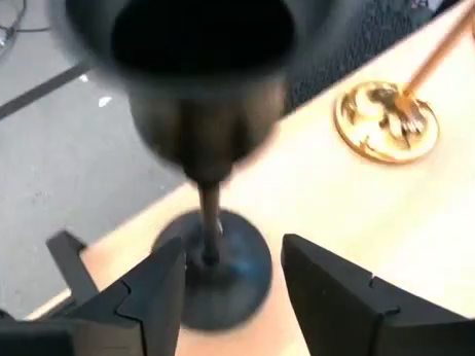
Tool tip moves 0.75 inches along its heading. Still short of the black candle stick holder near 213,263 afterwards? Answer in JSON.
Answer:
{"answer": true}
Calculate the end-effector-frame translation, excluding approach, that aligns the gripper with the black candle stick holder near 213,263. [inches] Answer in JSON. Positive means left and up.
Answer:
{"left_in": 0.1, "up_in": -1.4}
